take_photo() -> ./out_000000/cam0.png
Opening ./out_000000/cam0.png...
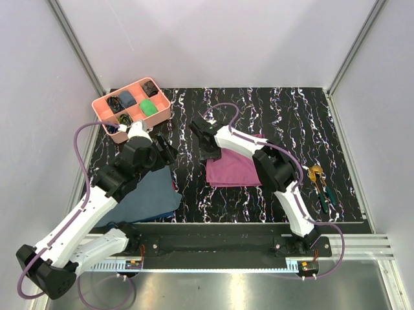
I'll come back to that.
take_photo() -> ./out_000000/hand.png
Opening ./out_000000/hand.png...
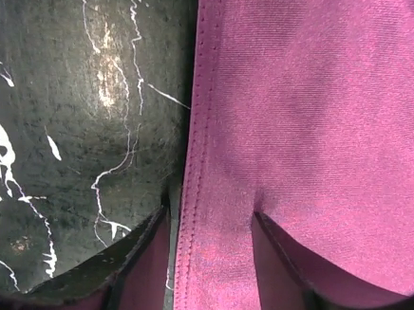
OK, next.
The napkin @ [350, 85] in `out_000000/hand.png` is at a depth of 12.3 cm.
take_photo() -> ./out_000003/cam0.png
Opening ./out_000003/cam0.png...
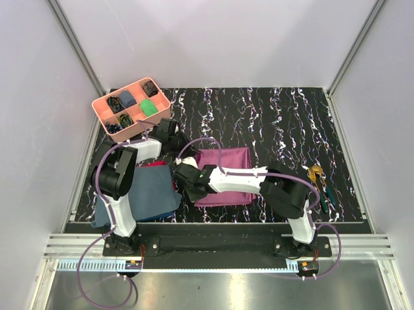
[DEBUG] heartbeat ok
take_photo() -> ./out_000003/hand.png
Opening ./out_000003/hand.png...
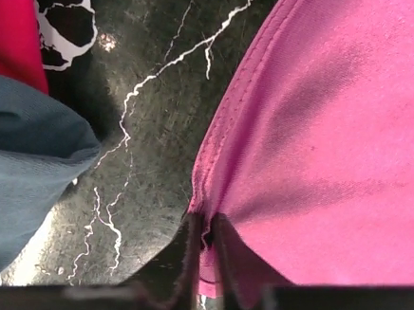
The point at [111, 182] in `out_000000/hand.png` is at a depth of 14.6 cm.
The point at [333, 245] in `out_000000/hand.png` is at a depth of 15.1 cm.
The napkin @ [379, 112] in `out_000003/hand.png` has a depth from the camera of 12.5 cm.
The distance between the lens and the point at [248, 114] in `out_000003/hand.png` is 12.9 cm.
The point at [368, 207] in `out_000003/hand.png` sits 13.8 cm from the camera.
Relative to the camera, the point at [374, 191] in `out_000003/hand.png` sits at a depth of 13.5 cm.
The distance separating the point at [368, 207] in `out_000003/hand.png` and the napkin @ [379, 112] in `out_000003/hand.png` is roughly 3.7 cm.
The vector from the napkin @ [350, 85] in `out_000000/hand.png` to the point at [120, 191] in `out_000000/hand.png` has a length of 9.4 cm.
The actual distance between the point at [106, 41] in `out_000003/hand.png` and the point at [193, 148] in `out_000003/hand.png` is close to 4.8 cm.
